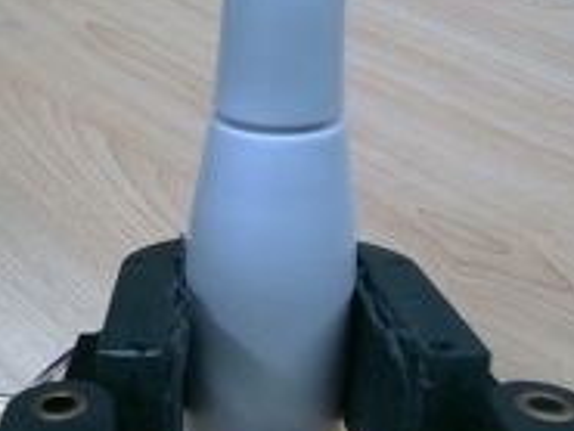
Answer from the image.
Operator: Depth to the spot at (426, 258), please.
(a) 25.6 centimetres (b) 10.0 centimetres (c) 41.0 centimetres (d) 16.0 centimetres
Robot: (a) 25.6 centimetres
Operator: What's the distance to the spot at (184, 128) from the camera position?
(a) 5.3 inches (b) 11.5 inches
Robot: (b) 11.5 inches
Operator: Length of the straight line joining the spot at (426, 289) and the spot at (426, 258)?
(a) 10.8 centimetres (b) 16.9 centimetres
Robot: (b) 16.9 centimetres
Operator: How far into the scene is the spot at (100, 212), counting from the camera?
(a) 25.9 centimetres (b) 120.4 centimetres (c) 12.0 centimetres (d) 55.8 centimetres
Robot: (a) 25.9 centimetres
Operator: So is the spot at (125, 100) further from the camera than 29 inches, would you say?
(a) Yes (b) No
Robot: (b) No
